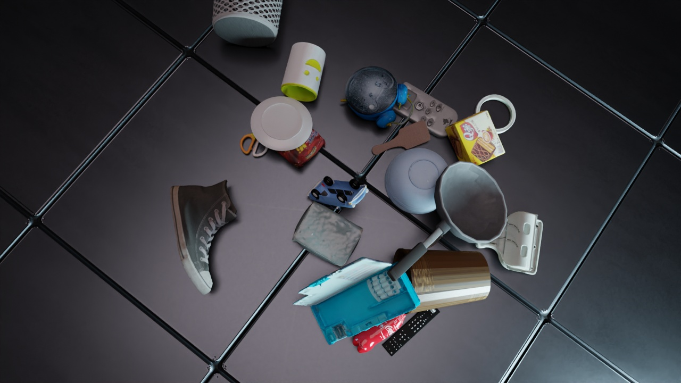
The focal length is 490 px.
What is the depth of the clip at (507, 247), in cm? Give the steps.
Edges: (475, 244), (540, 244)
Real span parallel to the image plane ≈ 14.0 cm
Span in the image = 540 - 475 = 65 px
Distance = focal length * real span / span in the image = 490 * 14.0 / 65 = 105.5 cm
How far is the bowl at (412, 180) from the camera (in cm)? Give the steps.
Edges: (415, 148), (415, 214)
Real span parallel to the image plane ≈ 14.5 cm
Span in the image = 214 - 148 = 66 px
Distance = focal length * real span / span in the image = 490 * 14.5 / 66 = 107.7 cm
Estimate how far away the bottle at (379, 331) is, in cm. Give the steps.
Edges: (353, 345), (406, 314)
Real span parallel to the image plane ≈ 12.6 cm
Span in the image = sqrt((406 - 353)^2 + (345 - 314)^2) = 61 px
Distance = focal length * real span / span in the image = 490 * 12.6 / 61 = 101.2 cm
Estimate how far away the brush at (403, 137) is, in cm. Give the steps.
Edges: (371, 152), (428, 129)
Real span parallel to the image plane ≈ 13.9 cm
Span in the image = sqrt((428 - 371)^2 + (152 - 129)^2) = 61 px
Distance = focal length * real span / span in the image = 490 * 13.9 / 61 = 111.7 cm
